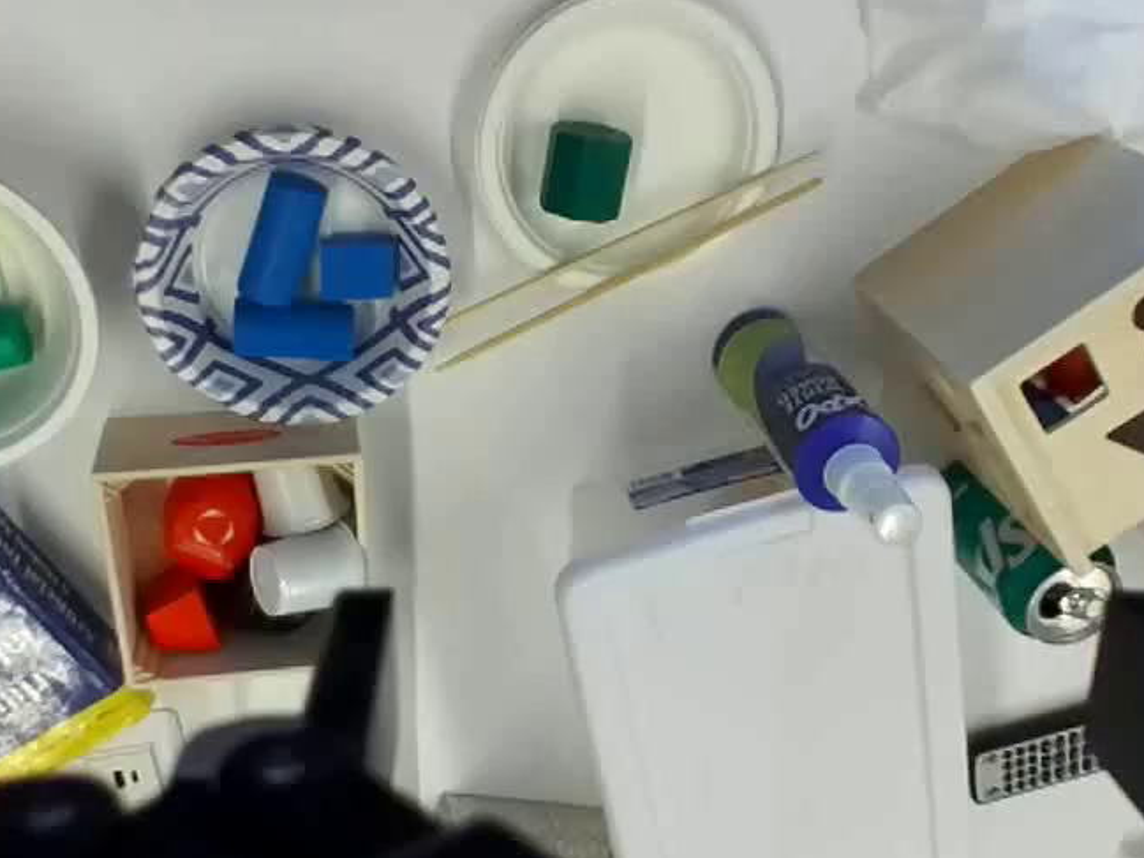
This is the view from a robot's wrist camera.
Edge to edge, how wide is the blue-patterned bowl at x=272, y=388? 150 mm
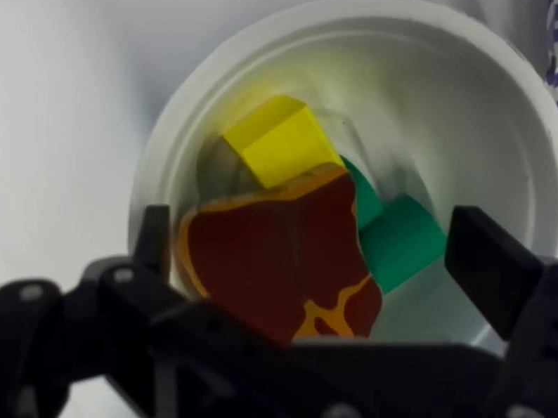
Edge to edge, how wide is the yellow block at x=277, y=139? 30 mm
